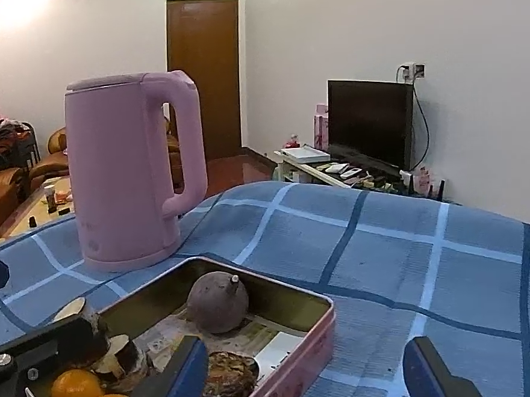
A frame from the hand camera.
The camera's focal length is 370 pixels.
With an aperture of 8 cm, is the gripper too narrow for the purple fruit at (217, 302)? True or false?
False.
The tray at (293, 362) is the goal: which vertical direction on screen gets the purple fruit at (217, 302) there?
Down.
